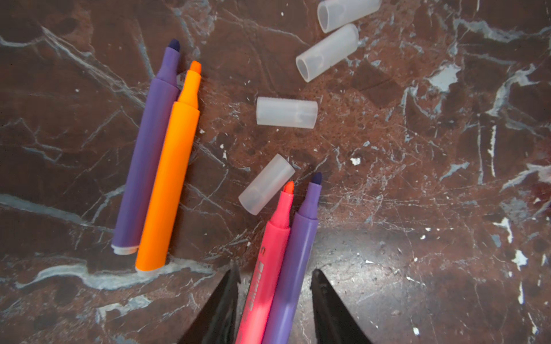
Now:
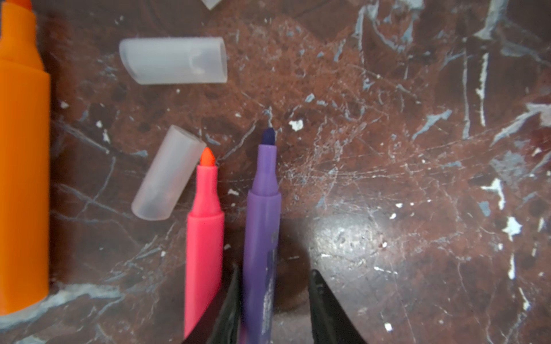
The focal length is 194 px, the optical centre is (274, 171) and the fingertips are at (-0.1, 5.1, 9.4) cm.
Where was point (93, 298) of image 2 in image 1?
[192, 272]
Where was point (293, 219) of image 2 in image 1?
[347, 230]
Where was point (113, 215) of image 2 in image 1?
[219, 210]
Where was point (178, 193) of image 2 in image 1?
[268, 199]
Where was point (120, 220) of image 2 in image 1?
[223, 214]
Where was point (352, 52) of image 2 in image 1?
[398, 116]
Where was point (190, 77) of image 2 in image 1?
[291, 124]
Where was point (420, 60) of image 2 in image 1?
[446, 125]
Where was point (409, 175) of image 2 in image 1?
[436, 207]
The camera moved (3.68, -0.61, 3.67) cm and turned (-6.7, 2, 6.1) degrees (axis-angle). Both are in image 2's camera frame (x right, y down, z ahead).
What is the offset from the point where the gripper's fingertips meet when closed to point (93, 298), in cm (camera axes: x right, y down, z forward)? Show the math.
In image 1: (192, 272)
Lens distortion: small
With the camera's turn undone = (192, 272) rotated by (6.7, -2, -6.1) degrees = (198, 254)
Disparity in x = 198 - 93 = 105 px
Pixels from centre = 198 - 274 = -76 px
Depth = (focal length × move right - pixels from centre × move ahead) / disparity = (194 × 3.68 - (-76) × 3.67) / 105 = (713.92 - (-278.92)) / 105 = 992.84 / 105 = 9.5 cm
Right of the camera ≈ -8.9 cm
Down from the camera ≈ 5.8 cm
Offset = (right, down, depth) - fingertips = (-8.9, 5.8, 9.5) - (-0.1, 5.1, 9.4) = (-8.8, 0.7, 0.1) cm
If I closed now, would that point be between the fingertips? no
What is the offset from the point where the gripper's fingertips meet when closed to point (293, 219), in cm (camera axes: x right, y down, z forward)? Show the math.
In image 1: (347, 230)
Lens distortion: small
With the camera's turn undone = (347, 230) rotated by (6.7, -2, -6.1) degrees = (342, 198)
Disparity in x = 342 - 293 = 49 px
Pixels from centre = 342 - 274 = 68 px
Depth = (focal length × move right - pixels from centre × move ahead) / disparity = (194 × 3.68 - 68 × 3.67) / 49 = (713.92 - 249.56) / 49 = 464.36 / 49 = 9.5 cm
Right of the camera = (x - centre x) × depth / focal length = (293 - 274) × 9.5 / 194 = 0.9 cm
Down from the camera = (y - centre y) × depth / focal length = (219 - 171) × 9.5 / 194 = 2.4 cm
Offset = (right, down, depth) - fingertips = (0.9, 2.4, 9.5) - (-0.1, 5.1, 9.4) = (1.0, -2.7, 0.1) cm
If I closed now, would that point be between the fingertips? no
